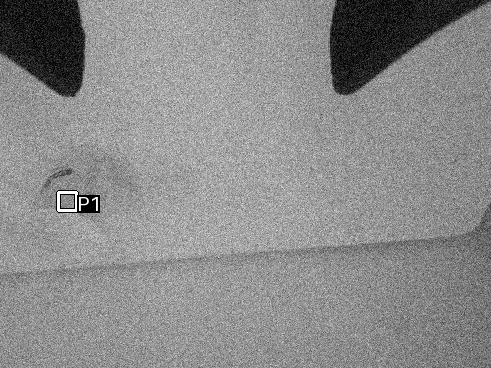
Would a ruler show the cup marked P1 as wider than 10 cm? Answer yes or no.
no
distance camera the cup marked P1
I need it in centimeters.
43.9 cm
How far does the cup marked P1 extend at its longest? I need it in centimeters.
12.3 cm
